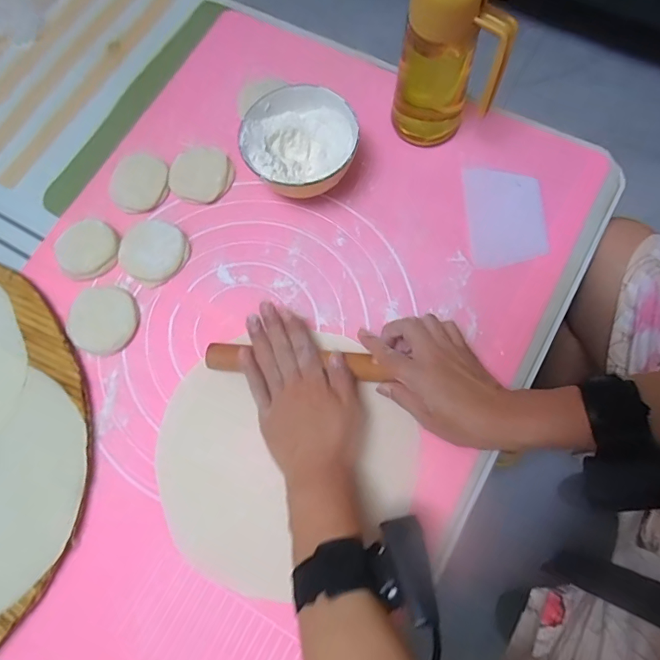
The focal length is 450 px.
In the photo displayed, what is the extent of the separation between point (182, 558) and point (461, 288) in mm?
370

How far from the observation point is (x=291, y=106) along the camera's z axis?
0.468 metres

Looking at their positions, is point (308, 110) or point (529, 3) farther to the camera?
point (529, 3)

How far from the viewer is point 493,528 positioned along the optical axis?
2.939 feet

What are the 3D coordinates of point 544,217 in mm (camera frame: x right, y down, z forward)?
(230, -121, 481)

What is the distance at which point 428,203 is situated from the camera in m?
0.489

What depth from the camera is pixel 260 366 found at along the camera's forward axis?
0.413 m

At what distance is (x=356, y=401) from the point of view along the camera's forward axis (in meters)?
0.394

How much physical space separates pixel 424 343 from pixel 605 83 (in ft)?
3.413

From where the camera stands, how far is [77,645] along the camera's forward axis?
0.384 m

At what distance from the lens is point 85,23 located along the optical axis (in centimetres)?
59.9

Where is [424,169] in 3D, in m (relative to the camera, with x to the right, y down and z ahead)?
(0.105, -0.179, 0.498)

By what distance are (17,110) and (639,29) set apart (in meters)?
1.192

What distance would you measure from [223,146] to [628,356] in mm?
492

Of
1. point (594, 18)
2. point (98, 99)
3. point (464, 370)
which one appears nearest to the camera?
point (464, 370)

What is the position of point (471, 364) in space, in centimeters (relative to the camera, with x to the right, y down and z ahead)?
(12.3, 3.0, 39.0)

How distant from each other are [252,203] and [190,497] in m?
0.311

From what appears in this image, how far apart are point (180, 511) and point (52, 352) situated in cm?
20.4

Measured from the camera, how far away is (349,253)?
47.3 cm

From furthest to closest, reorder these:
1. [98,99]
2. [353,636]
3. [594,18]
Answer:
[594,18], [98,99], [353,636]

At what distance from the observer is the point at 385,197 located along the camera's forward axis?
1.607 feet

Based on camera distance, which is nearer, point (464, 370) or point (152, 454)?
point (464, 370)

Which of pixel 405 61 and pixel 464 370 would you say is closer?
pixel 464 370
